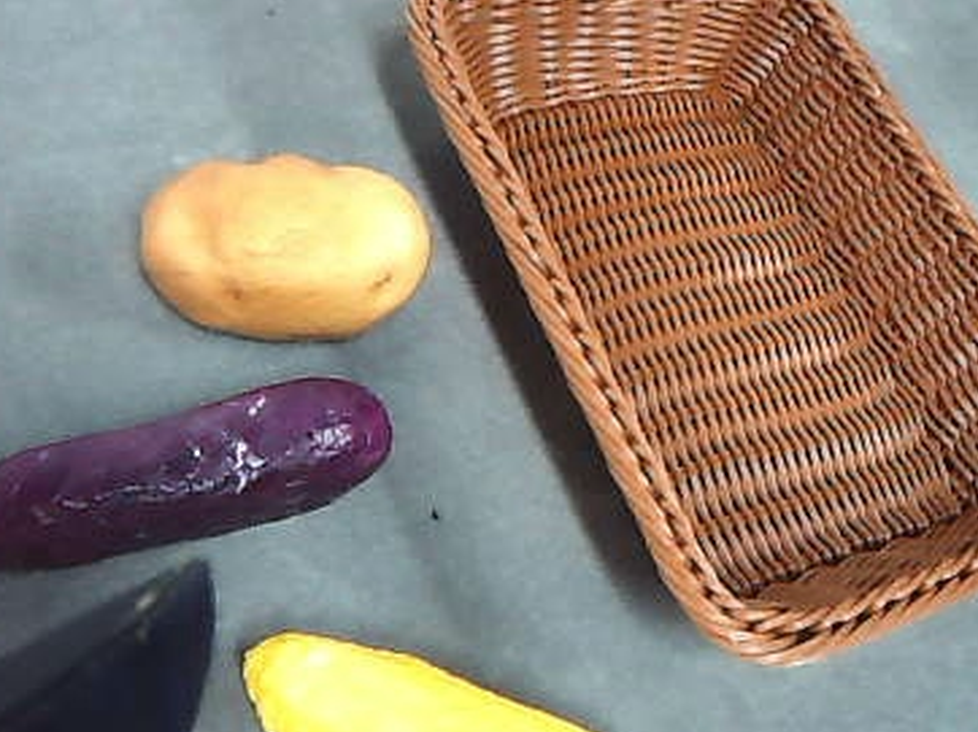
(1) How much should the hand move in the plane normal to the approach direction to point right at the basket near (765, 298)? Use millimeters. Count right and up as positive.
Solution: [56, -89]
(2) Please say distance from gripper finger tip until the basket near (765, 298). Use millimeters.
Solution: 385
